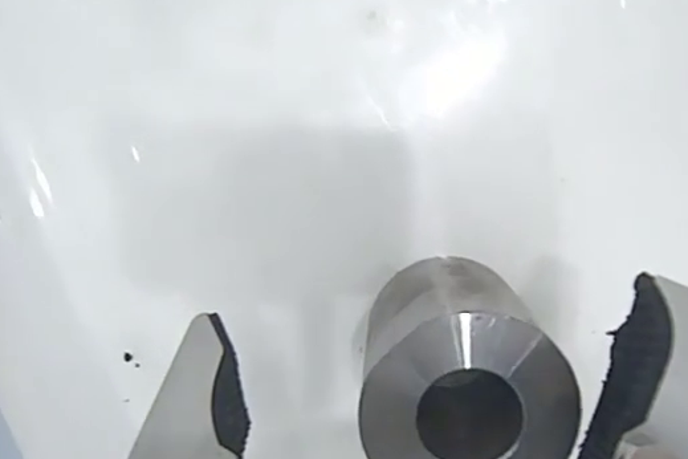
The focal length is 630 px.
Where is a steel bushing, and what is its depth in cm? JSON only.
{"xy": [467, 422], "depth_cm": 10.6}
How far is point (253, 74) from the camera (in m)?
0.14
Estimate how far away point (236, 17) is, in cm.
13.3
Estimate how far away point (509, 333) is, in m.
0.10
